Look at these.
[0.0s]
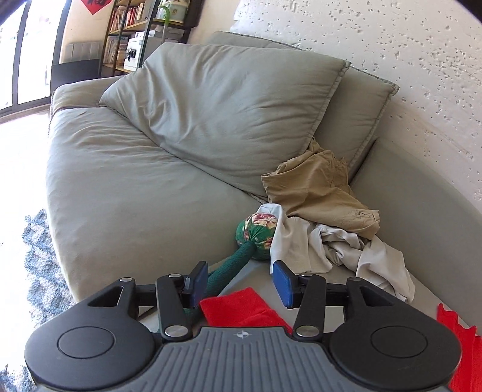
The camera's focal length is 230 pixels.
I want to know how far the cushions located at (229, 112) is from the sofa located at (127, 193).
~32.2 cm
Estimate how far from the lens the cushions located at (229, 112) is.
~52.7 cm
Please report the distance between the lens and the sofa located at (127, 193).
~37.5 cm
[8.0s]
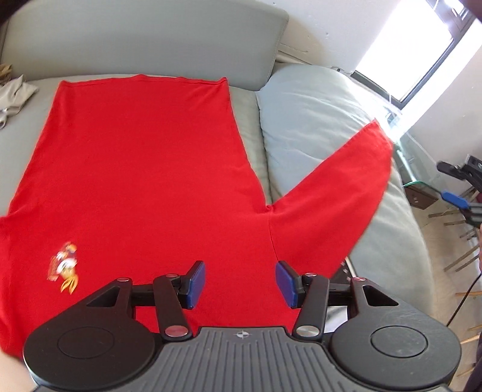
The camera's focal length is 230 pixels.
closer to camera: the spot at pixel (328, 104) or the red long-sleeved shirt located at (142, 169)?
the red long-sleeved shirt located at (142, 169)
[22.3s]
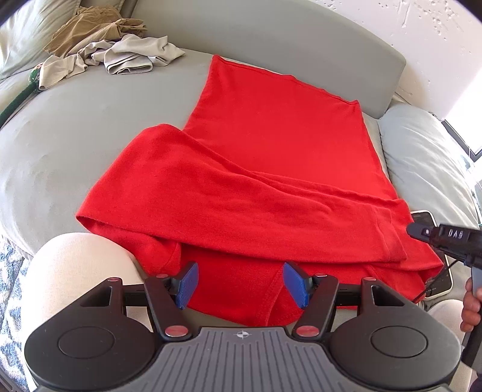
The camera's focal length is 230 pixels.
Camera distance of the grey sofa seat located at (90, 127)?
~25.0 cm
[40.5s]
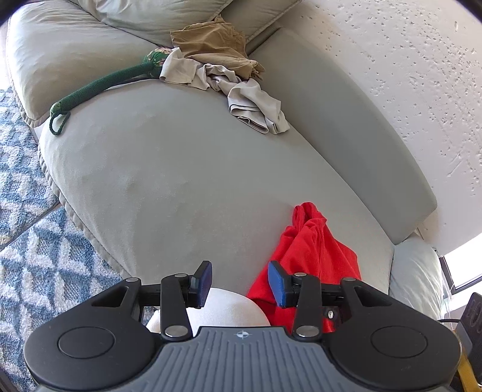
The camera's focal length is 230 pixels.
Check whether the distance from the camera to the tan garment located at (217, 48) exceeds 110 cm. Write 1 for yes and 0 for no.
0
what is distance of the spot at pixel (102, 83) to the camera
~28.7 cm
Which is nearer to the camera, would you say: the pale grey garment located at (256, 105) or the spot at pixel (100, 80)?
the spot at pixel (100, 80)
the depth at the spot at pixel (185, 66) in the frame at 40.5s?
~45.0 cm
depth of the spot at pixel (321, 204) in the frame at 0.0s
~45.1 cm
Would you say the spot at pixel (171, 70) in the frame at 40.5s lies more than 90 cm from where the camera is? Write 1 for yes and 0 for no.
0
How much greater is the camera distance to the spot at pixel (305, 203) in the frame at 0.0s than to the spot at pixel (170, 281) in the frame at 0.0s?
~36.4 cm
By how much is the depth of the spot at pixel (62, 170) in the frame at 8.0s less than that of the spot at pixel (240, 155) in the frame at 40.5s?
16.0 cm
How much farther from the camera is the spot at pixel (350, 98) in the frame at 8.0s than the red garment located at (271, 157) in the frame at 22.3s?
16.7 cm
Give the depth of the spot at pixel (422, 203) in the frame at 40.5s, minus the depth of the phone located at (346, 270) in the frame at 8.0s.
34.3 cm
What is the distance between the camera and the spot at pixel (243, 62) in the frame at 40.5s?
~47.0 cm
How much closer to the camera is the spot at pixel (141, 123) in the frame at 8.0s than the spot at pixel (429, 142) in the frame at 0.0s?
16.5 cm
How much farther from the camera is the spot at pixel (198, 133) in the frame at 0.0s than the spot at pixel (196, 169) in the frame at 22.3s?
32.4 cm
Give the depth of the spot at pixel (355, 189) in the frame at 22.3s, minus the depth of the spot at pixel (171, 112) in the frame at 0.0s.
-28.3 cm
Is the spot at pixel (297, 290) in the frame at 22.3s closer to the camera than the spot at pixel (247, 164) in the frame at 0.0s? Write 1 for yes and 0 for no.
1
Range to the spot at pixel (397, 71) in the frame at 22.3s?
~45.4 cm
